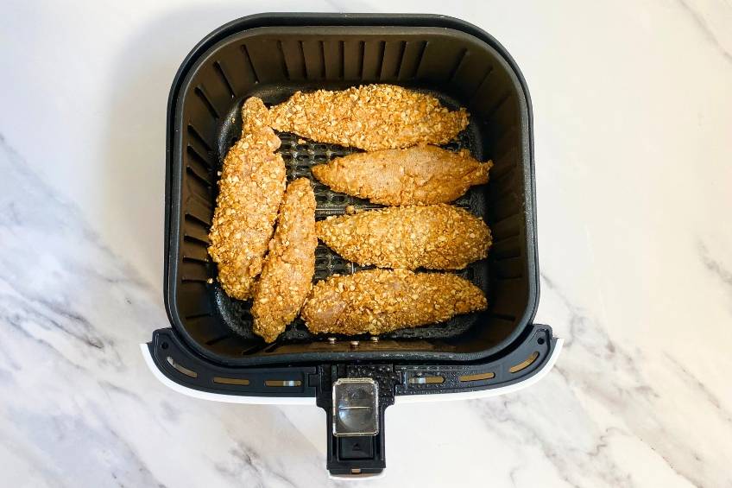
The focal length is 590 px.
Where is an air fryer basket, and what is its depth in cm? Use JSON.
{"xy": [298, 352], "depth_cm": 36.7}
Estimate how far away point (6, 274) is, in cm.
46.1
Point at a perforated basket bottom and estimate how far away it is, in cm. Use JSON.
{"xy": [339, 265], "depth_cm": 45.0}
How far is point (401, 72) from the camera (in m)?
0.44
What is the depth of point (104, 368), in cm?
45.6
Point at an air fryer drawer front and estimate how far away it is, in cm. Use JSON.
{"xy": [361, 381], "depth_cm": 35.3}
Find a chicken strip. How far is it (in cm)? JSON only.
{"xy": [246, 203], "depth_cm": 42.7}
